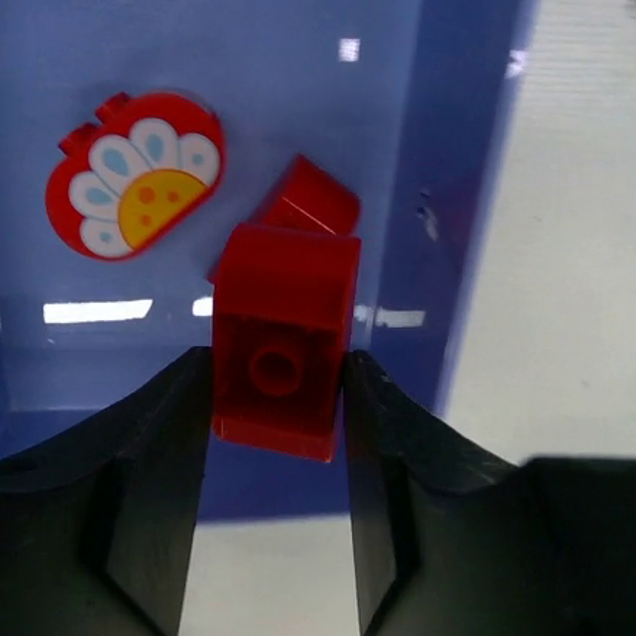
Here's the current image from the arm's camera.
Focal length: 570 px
The span of the red lego at (x=287, y=281) from edge to edge is 3 centimeters.
The photo places the red lego at (x=287, y=281) at a depth of 13 centimeters.
The true length of the red lego at (x=287, y=281), not its pixel size, is 6 centimeters.
